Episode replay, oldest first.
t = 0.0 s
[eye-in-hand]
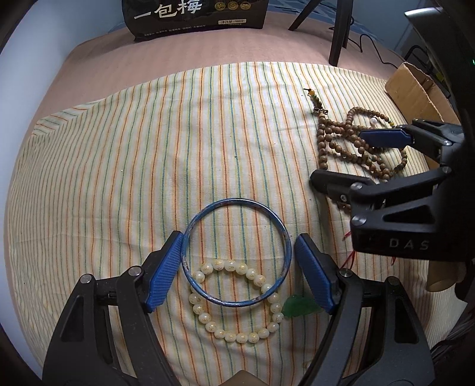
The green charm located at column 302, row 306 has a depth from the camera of 10.0 centimetres.
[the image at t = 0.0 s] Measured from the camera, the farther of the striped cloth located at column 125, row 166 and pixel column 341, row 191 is the striped cloth located at column 125, row 166.
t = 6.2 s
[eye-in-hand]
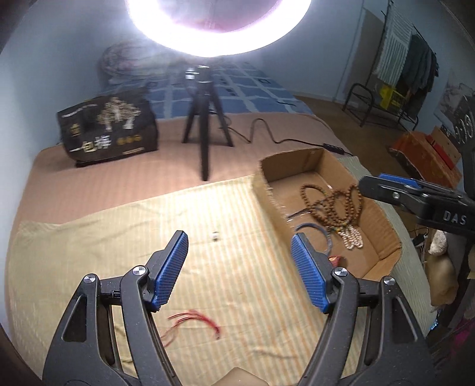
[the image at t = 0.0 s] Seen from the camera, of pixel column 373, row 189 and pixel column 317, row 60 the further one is pixel column 317, row 60.
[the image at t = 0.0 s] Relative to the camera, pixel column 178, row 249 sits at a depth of 10.5 centimetres.
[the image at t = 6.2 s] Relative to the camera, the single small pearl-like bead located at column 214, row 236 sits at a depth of 26.7 centimetres.
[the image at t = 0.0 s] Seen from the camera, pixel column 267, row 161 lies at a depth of 13.5 centimetres.
